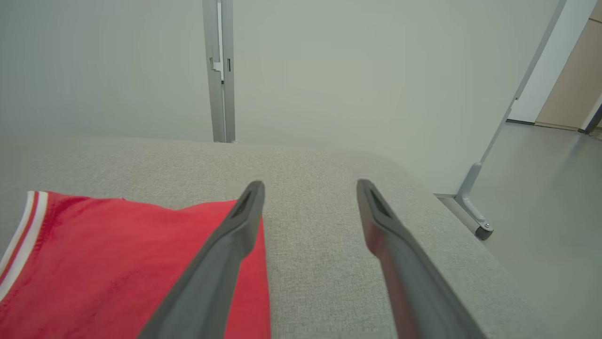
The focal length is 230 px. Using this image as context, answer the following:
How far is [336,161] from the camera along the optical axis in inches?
17.59

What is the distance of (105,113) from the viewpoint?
2.067 ft

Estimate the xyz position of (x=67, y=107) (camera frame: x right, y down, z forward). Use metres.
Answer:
(-0.637, -0.170, 0.608)

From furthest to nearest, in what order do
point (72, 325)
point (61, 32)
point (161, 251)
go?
point (61, 32), point (161, 251), point (72, 325)

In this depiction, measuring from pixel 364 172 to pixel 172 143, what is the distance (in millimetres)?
360

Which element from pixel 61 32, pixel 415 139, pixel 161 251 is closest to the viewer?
pixel 161 251

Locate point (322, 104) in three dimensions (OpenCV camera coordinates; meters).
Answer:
(0.070, -0.190, 0.681)

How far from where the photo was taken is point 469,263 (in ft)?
0.913

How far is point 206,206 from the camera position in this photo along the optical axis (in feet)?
0.876

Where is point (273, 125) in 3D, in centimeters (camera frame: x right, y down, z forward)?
(-7.7, -13.1, 70.6)

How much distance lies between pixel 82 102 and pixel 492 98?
1.236 meters

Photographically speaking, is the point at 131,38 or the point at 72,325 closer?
the point at 72,325

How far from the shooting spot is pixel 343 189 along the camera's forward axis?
0.368 m

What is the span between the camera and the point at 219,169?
370 mm

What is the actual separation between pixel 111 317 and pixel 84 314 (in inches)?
0.78

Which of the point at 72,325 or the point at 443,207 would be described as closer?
the point at 72,325

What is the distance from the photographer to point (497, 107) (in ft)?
2.485

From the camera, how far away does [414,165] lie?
843mm

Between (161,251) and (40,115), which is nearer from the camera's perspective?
(161,251)

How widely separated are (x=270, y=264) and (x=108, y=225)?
16.2cm

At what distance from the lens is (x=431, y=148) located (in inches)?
32.06

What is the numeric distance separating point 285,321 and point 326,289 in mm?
49

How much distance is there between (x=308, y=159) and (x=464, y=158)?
2.465 ft
